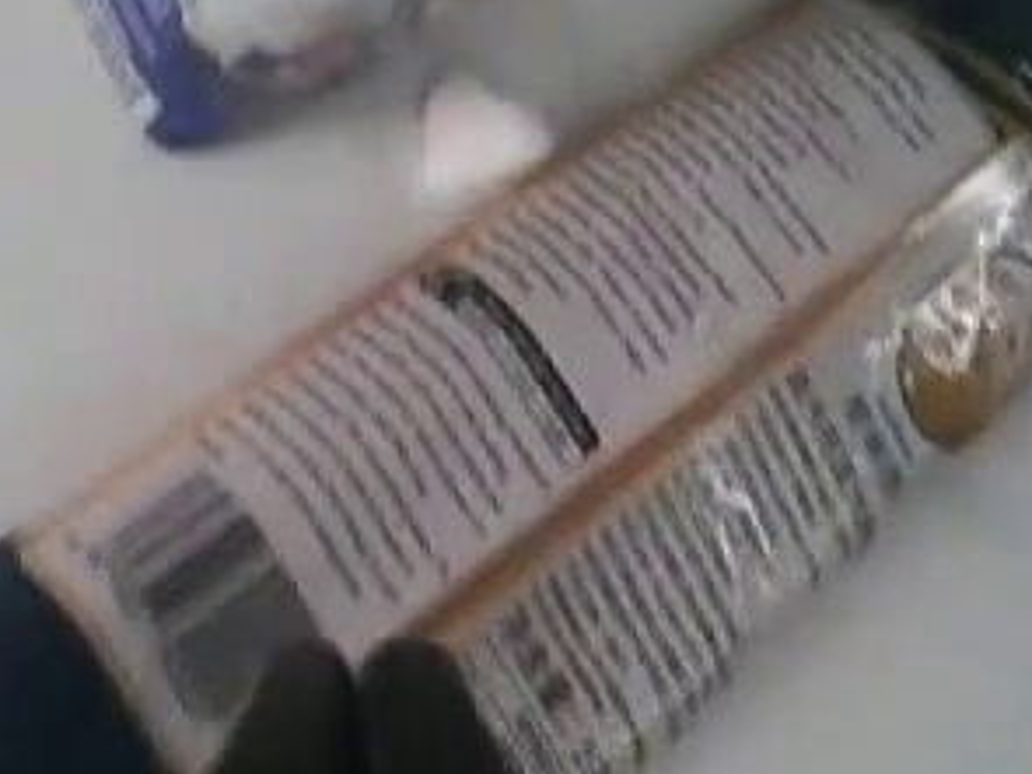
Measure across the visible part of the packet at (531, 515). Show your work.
Physical span ≈ 8.5 cm
Edge pixels: (376, 289), (681, 734)
Span in pixels = √((681 − 376)² + (734 − 289)²) = 539 px
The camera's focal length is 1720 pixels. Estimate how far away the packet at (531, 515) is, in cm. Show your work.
Distance from the camera = focal length × physical span ÷ span in pixels = 1720 × 8.5 ÷ 539 = 27.1 cm
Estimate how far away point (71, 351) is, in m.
0.27
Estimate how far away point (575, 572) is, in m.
0.26
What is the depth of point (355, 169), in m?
0.30
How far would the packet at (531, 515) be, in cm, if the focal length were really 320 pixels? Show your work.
Distance from the camera = focal length × physical span ÷ span in pixels = 320 × 8.5 ÷ 539 = 5.0 cm
